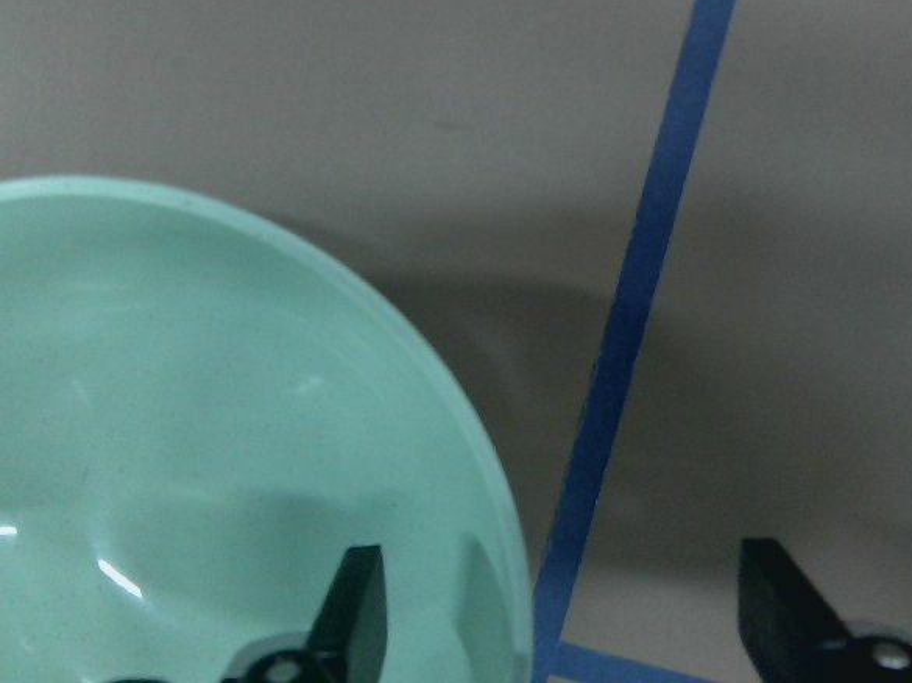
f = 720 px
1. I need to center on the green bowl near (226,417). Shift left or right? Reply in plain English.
Relative to the end effector, the green bowl near (226,417) falls on the left.
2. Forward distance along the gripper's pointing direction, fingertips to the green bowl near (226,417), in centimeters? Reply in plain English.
Ignoring sideways offset, the green bowl near (226,417) is ahead of the fingertips along the approach axis by 2.0 centimeters.
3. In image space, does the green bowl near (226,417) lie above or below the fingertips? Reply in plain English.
The green bowl near (226,417) appears above the fingertips in the camera image.
